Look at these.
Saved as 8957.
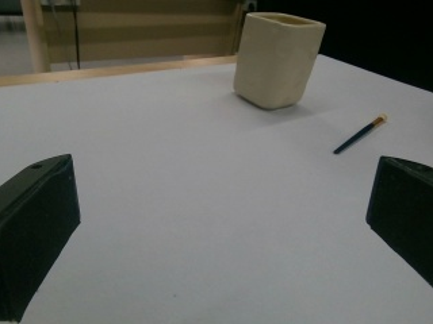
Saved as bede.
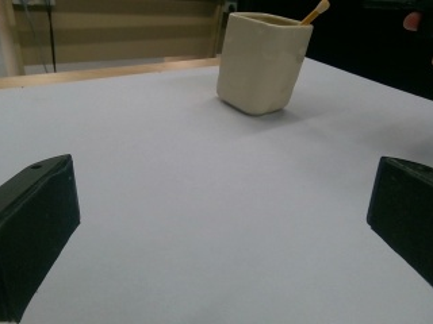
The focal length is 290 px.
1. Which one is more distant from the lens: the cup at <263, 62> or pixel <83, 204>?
The cup at <263, 62>.
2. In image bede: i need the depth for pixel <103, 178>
Roughly 23.3 cm.
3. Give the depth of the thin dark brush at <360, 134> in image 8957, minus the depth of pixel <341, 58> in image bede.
-66.9 cm.
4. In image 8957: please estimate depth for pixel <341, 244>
Roughly 22.5 cm.
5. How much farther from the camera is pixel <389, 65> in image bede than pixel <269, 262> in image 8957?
70.6 cm.
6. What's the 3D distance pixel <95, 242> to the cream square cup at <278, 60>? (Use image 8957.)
Roughly 29.1 cm.
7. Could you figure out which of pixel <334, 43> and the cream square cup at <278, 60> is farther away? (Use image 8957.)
Pixel <334, 43>.
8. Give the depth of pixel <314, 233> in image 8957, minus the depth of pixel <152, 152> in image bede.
-4.4 cm.
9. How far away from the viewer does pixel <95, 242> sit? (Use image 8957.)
Roughly 19.1 cm.
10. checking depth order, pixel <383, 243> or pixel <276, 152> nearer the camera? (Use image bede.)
Pixel <383, 243>.
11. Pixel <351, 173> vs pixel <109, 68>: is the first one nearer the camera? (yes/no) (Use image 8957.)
Yes.
